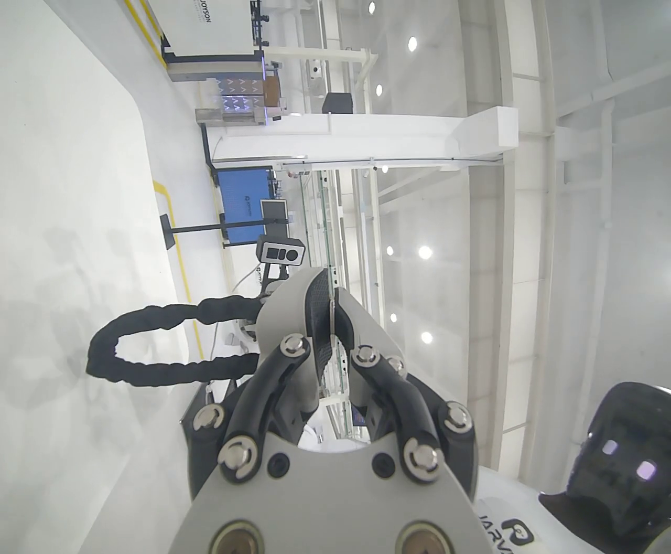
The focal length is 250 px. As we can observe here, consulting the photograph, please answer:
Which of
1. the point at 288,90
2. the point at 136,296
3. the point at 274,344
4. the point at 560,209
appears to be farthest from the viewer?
the point at 288,90

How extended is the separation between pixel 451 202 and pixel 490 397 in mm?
3467

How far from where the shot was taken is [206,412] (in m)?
0.07

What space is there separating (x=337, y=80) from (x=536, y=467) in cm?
796.8

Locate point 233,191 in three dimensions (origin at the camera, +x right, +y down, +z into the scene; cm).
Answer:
(-168.7, -166.3, 429.6)

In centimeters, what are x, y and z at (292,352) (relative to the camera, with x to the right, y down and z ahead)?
(-1.3, 2.3, 8.9)

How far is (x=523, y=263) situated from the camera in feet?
11.64

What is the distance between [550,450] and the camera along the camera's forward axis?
3.79 meters

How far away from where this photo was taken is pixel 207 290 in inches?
140.18

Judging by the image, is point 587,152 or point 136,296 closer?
point 136,296

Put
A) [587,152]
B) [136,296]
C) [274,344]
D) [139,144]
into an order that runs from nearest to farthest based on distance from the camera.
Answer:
[274,344], [136,296], [139,144], [587,152]

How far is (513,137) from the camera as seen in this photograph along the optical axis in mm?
3218

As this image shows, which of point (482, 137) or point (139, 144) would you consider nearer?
point (139, 144)

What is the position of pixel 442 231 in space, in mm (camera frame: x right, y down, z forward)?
(1944, -967, 4298)

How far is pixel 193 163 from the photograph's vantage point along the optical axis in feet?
11.41

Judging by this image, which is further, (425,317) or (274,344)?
(425,317)

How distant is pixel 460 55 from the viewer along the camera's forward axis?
137.01 inches

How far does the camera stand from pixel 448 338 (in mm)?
4496

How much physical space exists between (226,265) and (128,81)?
2.93m

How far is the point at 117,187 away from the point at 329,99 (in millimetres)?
4504

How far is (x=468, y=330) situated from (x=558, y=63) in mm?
4042

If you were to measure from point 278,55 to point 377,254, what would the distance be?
3.89m

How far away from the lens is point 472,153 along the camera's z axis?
3661 millimetres
